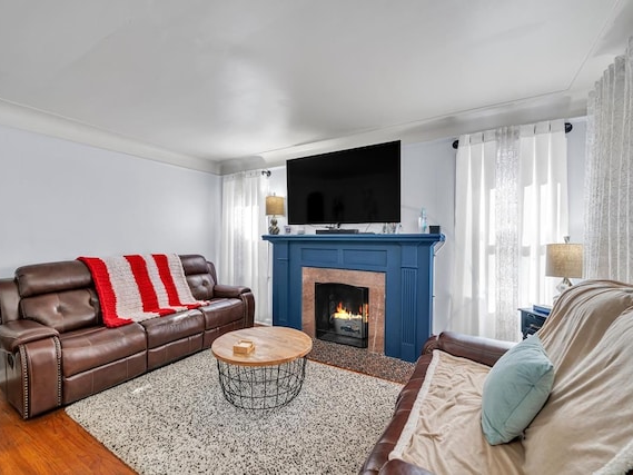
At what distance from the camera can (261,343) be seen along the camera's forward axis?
234 centimetres

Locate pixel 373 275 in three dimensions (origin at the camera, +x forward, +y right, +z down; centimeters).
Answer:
(334, 60, 41)

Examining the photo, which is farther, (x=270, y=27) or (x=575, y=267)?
(x=575, y=267)

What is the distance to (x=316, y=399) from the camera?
232cm

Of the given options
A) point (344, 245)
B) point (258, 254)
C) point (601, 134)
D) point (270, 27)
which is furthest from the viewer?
point (258, 254)

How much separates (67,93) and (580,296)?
3684 millimetres

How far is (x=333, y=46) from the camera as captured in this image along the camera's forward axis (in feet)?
6.22

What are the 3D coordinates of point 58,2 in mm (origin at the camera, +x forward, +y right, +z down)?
(1474, -1288, -1169)

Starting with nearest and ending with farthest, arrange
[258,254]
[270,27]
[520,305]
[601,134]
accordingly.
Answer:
[270,27], [601,134], [520,305], [258,254]

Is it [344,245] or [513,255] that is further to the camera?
[344,245]

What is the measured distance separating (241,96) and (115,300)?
7.71 ft

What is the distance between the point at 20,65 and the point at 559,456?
3.41 metres

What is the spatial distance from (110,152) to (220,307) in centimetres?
223

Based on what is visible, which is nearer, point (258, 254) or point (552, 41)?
point (552, 41)

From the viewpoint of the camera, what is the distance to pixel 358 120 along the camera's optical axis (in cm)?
315

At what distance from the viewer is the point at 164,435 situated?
6.18ft

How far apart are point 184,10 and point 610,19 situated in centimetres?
228

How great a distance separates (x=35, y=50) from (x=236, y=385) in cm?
273

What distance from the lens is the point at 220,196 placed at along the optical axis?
4.97 m

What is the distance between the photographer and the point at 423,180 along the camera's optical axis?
343 cm

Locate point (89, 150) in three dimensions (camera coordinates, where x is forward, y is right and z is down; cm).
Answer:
(331, -253, -97)

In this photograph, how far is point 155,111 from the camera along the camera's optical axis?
2.83 meters

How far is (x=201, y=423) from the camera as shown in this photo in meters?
2.01
